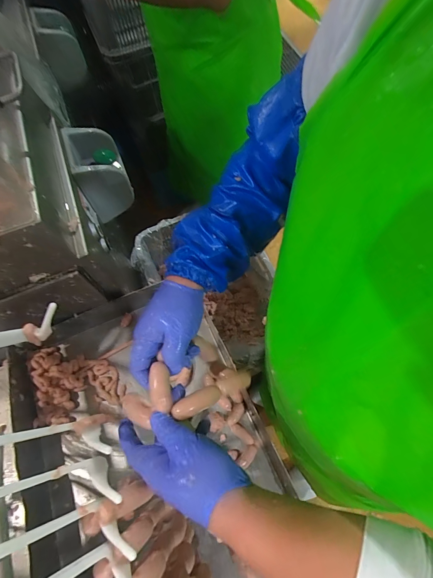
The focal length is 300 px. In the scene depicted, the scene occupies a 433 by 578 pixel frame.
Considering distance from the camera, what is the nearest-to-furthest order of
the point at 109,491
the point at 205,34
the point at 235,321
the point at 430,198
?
the point at 430,198
the point at 109,491
the point at 205,34
the point at 235,321

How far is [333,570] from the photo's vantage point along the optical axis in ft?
0.714

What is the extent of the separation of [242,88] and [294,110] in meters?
0.607

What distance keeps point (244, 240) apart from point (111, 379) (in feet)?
1.521

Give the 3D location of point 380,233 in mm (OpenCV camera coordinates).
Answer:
(100, -34, 184)

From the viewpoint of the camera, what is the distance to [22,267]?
0.483m

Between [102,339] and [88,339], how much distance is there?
3.0 cm

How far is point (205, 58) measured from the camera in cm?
67.9

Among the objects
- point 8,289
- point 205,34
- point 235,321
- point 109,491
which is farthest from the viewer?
point 235,321

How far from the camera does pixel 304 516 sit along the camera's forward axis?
25.3 centimetres

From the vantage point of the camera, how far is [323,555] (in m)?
0.225

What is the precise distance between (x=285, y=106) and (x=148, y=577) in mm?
468

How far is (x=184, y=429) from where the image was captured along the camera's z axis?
29.7 cm

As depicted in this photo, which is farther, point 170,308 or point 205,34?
point 205,34

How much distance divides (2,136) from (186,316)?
388mm

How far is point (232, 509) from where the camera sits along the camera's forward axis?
254mm

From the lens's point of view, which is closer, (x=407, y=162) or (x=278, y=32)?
(x=407, y=162)

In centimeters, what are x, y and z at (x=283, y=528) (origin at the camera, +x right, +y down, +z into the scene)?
(5.3, 18.9, 24.0)

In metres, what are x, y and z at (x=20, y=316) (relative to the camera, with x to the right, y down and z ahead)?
(-0.367, 0.052, 0.567)

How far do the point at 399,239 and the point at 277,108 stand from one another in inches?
8.40

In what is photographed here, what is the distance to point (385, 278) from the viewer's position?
0.592 ft

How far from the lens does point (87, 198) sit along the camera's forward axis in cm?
66.9

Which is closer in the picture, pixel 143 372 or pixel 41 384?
pixel 143 372
